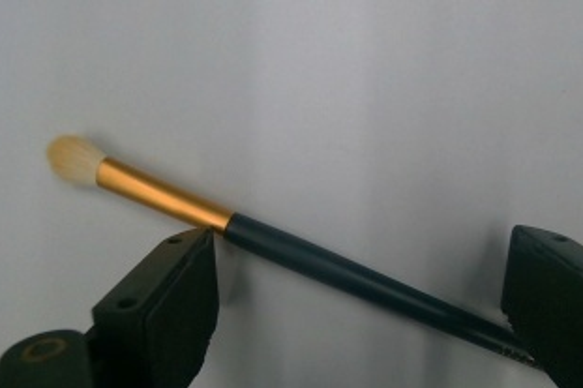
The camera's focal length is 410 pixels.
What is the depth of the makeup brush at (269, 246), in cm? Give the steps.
True size ≈ 13.6 cm
Edge pixels: (50, 148), (535, 366)
Size in pixels = √((535 - 50)² + (366 - 148)²) = 532 px
Distance = focal length · true size / size in pixels = 410 · 13.6 / 532 = 10.5 cm
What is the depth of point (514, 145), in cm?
10.4
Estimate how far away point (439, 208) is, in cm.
10.5
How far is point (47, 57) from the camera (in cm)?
10.8
